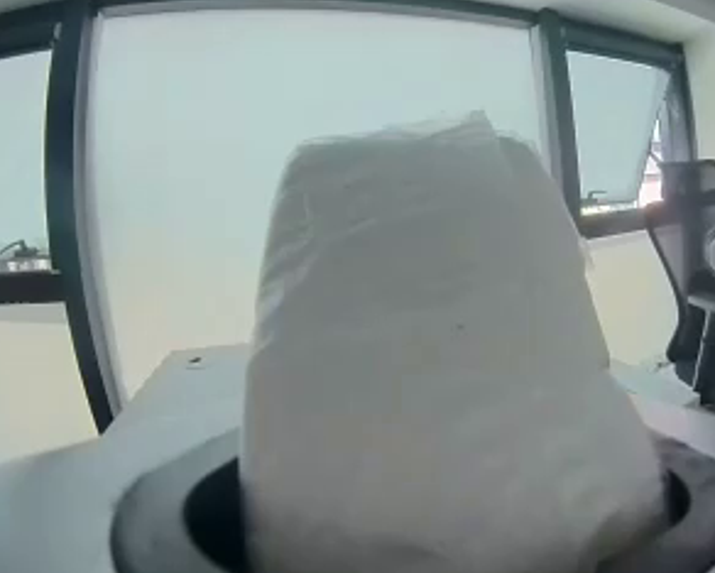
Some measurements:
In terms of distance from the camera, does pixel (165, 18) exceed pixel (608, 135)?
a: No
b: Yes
a
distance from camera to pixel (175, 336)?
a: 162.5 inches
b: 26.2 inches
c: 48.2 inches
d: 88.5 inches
c
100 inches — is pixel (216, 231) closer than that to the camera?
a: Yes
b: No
a
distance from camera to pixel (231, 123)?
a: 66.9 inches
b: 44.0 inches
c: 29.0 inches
b
